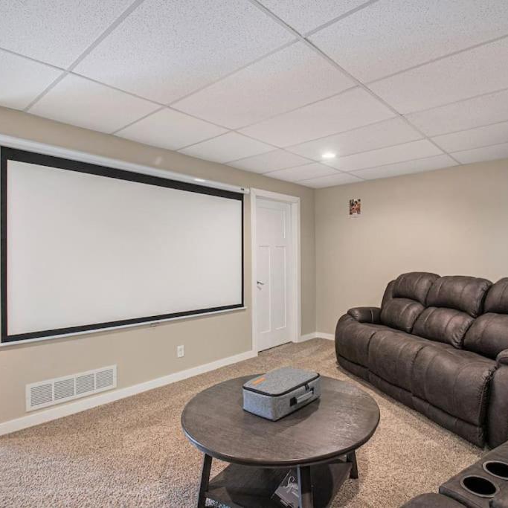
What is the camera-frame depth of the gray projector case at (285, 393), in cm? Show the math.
Edge pixels: (242, 404), (320, 377)
True size across the view ≈ 41.3 cm
Apparent size = √((320 - 242)² + (404 - 377)²) = 83 px
Focal length ≈ 360 px
Distance from the camera = focal length · true size / apparent size = 360 · 41.3 / 83 = 179.1 cm
